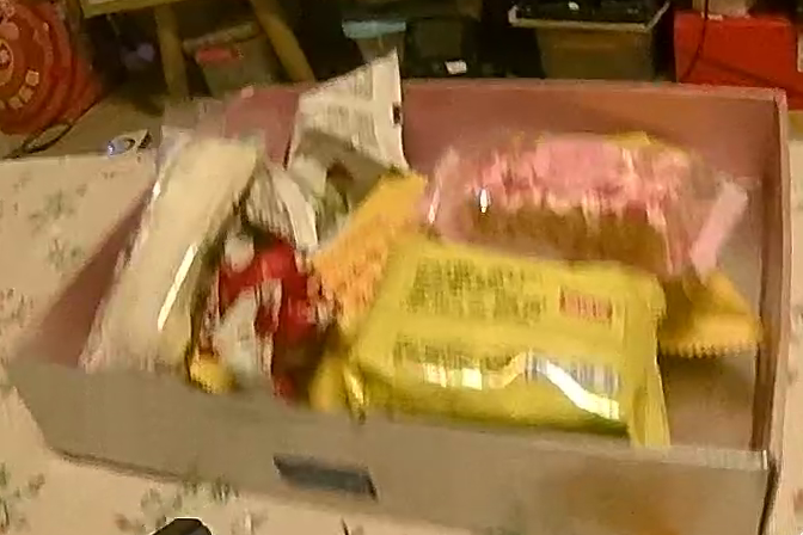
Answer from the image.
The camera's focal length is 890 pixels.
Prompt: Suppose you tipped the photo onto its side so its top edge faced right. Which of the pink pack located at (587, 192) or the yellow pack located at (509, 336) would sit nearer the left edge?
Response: the yellow pack

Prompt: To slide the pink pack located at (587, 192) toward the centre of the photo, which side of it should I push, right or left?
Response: right

